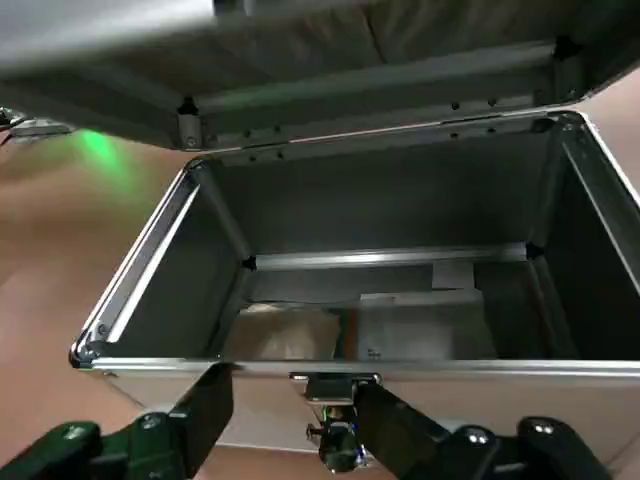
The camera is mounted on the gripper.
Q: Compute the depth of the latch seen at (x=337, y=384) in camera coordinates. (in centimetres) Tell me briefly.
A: The camera is separated from the latch seen at (x=337, y=384) by 14cm.
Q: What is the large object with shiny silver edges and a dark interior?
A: It is an open case with a hinged lid.
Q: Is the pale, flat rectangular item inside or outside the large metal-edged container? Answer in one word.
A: Inside
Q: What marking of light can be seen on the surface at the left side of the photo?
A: There is a blurry green glow on the surface.
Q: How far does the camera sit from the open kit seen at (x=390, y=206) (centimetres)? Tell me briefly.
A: The open kit seen at (x=390, y=206) has a depth from the camera of 28cm.
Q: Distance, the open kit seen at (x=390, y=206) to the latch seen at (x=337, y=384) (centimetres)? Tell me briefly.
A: The distance from the open kit seen at (x=390, y=206) to the latch seen at (x=337, y=384) is 17cm.
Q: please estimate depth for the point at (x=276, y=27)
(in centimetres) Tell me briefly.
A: The distance between the lens and the point at (x=276, y=27) is 18cm.
